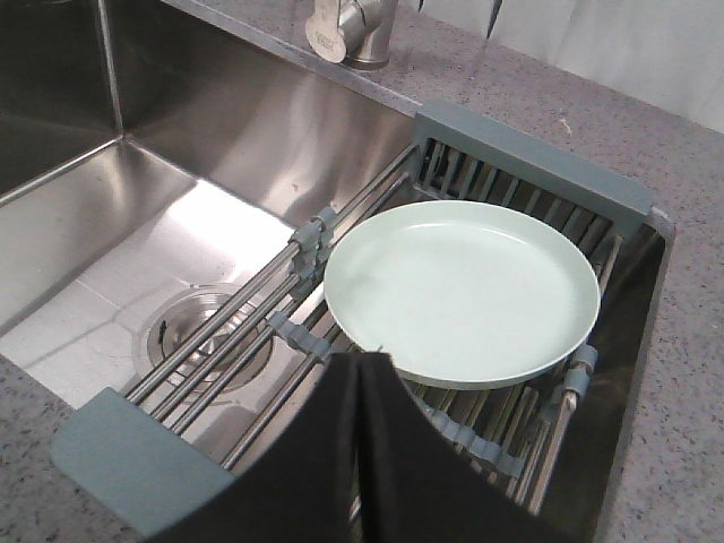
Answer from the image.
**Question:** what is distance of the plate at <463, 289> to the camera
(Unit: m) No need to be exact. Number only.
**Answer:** 0.38

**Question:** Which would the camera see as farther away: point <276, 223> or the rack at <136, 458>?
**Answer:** point <276, 223>

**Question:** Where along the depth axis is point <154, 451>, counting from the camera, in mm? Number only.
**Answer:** 207

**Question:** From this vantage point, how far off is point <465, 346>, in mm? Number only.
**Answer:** 336

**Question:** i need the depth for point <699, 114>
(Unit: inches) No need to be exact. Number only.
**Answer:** 20

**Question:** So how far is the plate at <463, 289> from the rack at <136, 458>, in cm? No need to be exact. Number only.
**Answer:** 23

